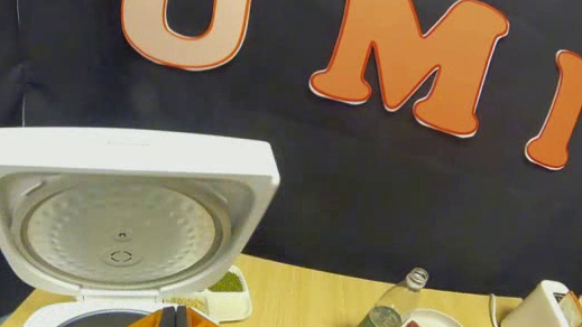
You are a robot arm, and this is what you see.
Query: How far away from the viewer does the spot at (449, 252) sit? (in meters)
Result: Depth: 0.788 m.
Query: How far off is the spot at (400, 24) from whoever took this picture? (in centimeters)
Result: The spot at (400, 24) sits about 61.0 cm away.
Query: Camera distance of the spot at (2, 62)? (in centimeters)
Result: Close to 63.5 cm.
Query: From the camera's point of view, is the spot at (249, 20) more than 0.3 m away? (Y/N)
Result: Y
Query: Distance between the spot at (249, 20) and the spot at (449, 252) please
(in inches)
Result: Close to 28.5 in.
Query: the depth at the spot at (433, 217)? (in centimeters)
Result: Looks like 75.9 cm.
